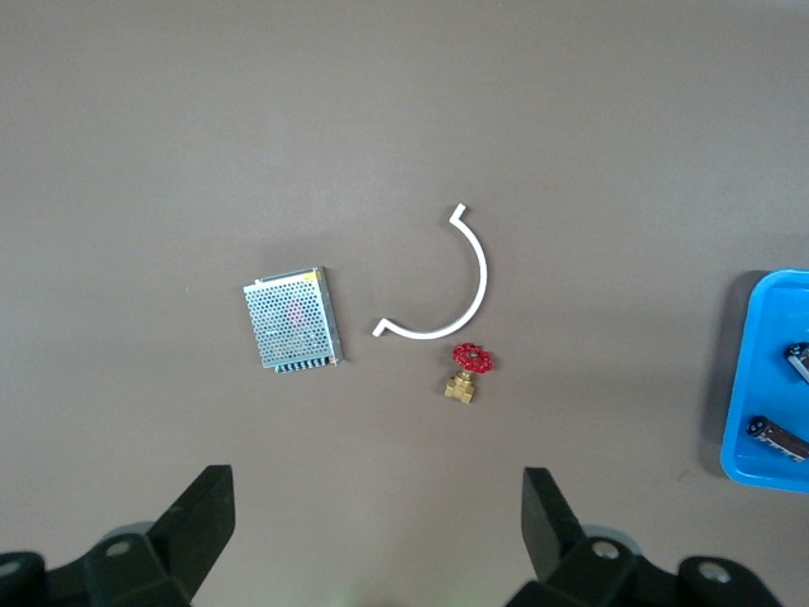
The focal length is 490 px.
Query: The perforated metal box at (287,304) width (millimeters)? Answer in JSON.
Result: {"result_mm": 107}
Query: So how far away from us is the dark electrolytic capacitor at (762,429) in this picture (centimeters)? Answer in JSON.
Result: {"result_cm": 57.5}
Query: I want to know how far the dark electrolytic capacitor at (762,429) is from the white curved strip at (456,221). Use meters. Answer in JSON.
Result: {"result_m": 0.439}
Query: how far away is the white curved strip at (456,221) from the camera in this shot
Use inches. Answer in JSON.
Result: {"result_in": 23.6}
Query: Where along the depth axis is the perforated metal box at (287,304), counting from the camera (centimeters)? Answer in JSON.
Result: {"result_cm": 62.6}
